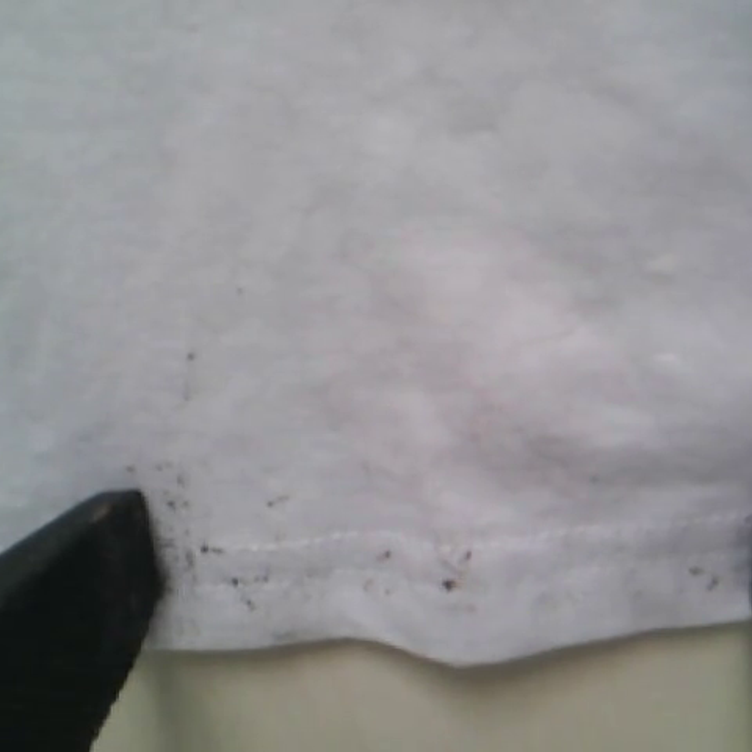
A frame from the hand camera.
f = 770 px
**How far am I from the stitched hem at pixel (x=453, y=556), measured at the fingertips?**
Roughly 0.5 cm

